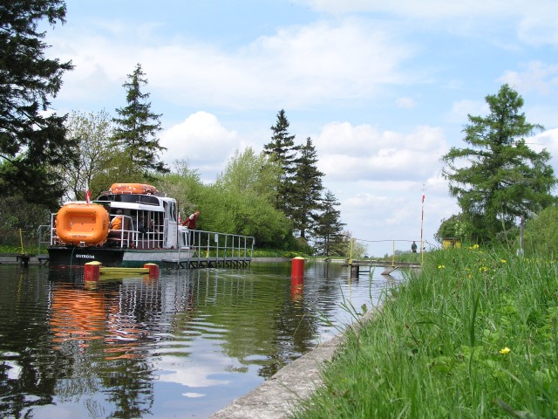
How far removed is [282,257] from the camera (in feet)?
230

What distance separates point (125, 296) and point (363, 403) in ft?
42.9

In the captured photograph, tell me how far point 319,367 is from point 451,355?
122 centimetres

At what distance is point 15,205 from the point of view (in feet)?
128

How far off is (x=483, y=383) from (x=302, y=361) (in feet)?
10.2

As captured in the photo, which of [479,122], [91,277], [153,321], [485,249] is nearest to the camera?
[485,249]

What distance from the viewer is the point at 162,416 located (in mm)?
5477

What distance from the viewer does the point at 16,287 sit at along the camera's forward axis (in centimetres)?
1719

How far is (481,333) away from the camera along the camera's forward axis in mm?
5148

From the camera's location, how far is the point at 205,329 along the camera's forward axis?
34.2 feet

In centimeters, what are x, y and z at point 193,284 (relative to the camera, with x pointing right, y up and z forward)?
(-285, -250, 2178)

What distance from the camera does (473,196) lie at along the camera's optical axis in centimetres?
5225

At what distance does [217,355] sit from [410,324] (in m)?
3.69

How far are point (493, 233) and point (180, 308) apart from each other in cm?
4076

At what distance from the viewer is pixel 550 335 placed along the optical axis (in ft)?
14.5

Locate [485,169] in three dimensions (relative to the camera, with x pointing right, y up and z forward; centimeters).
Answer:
(1692, 326, 5325)

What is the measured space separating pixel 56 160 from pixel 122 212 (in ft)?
17.8

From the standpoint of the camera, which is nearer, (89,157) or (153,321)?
(153,321)

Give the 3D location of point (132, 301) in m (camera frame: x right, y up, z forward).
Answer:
(-3.29, -2.07, 14.62)

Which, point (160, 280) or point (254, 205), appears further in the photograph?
point (254, 205)

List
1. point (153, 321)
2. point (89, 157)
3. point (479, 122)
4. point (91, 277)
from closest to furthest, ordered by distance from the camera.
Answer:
point (153, 321)
point (91, 277)
point (89, 157)
point (479, 122)

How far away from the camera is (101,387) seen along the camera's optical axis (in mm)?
6262
